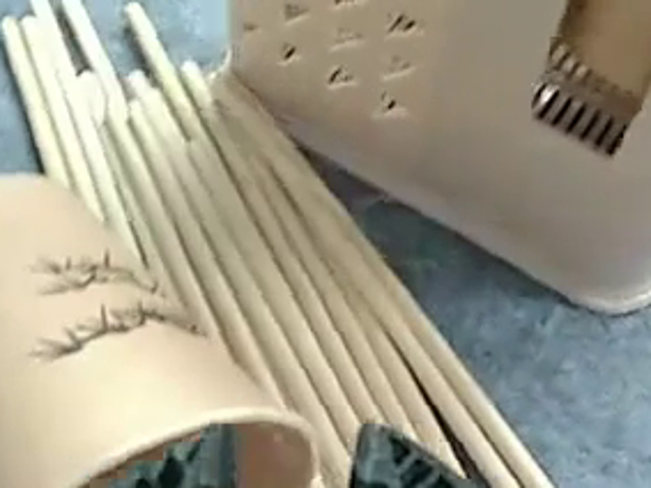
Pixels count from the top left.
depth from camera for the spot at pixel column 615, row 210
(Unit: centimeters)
Somewhere near 25.5 cm.
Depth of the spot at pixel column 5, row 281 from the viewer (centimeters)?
Depth: 20.9 cm.
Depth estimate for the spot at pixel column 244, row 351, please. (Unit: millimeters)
Looks like 260 mm.
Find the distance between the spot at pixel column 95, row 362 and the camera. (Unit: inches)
I'd estimate 7.5 in.
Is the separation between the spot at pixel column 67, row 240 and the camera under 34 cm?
yes
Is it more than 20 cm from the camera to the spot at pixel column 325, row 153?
yes
